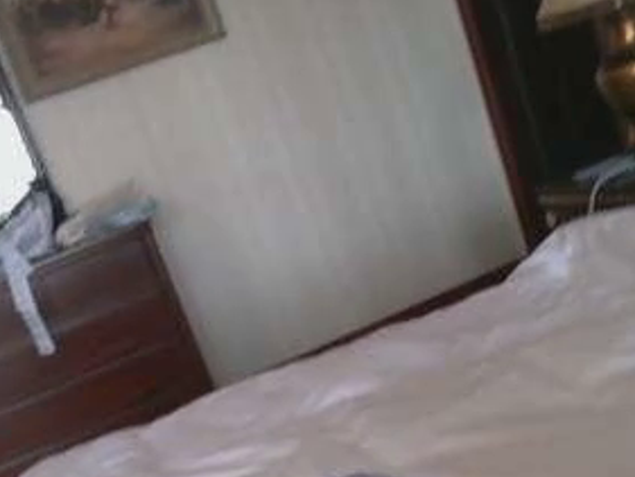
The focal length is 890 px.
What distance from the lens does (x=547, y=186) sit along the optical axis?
8.876 ft

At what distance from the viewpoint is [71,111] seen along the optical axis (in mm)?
3414

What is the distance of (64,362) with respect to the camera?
2.952 metres

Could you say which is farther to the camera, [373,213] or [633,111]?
[373,213]

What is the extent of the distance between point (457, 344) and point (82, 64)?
2.349 metres

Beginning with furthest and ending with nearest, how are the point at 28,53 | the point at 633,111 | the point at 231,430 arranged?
1. the point at 28,53
2. the point at 633,111
3. the point at 231,430

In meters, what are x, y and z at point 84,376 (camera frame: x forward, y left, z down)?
(2.973, 0.796, 0.469)

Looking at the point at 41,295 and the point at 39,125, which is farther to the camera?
the point at 39,125

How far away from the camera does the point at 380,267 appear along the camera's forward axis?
383.3 cm

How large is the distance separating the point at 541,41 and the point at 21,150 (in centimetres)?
210.6

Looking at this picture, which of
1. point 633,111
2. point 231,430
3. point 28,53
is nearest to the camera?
point 231,430

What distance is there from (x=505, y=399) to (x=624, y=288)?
437 millimetres

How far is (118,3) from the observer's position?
3.447 metres

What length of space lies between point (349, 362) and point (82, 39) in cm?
225.8

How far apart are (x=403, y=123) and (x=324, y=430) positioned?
2660 mm

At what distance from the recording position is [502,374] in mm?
1277

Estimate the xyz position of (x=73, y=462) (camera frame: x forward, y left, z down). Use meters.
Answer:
(1.491, 0.424, 0.387)

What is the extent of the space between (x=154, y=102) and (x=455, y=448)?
2.663m

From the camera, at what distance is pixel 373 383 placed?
145.2cm

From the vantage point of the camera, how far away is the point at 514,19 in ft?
12.458

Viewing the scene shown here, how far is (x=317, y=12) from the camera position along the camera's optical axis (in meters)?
3.705

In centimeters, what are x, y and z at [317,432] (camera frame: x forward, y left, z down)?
(130.7, 0.0, 29.0)

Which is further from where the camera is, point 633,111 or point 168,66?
point 168,66
